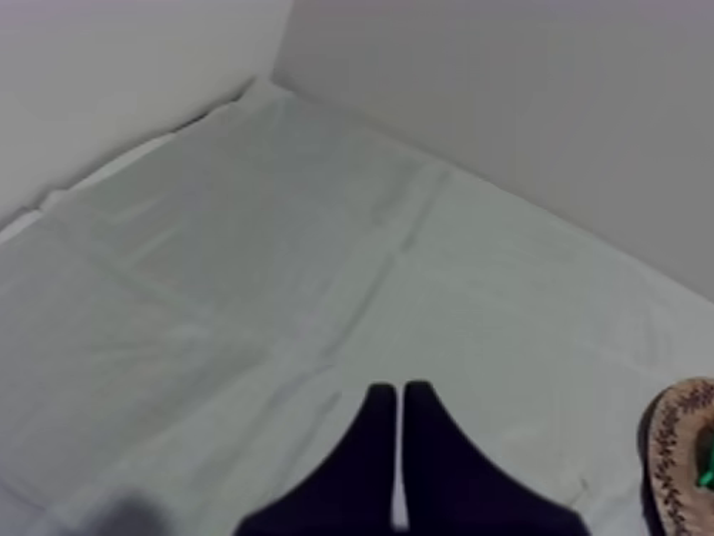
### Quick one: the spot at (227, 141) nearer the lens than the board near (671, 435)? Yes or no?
no

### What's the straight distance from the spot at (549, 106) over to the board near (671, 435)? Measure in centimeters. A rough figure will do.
40 centimeters

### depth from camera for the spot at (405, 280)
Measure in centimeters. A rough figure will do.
48 centimeters

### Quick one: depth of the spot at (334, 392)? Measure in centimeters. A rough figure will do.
36 centimeters

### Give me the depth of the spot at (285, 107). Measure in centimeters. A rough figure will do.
69 centimeters

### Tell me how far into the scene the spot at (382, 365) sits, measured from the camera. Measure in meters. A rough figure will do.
0.40 meters

